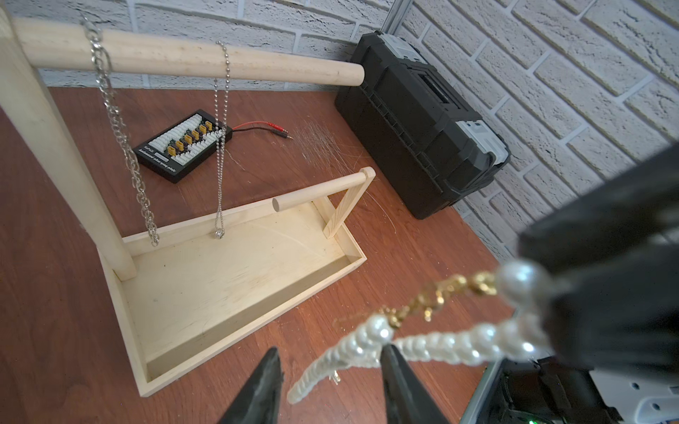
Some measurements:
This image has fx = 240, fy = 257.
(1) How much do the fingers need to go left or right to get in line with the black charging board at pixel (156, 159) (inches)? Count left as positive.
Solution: 10.1
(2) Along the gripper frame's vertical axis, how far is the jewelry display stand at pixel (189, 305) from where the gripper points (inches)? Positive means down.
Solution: 5.0
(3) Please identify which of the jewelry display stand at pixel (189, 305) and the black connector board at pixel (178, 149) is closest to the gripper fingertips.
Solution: jewelry display stand
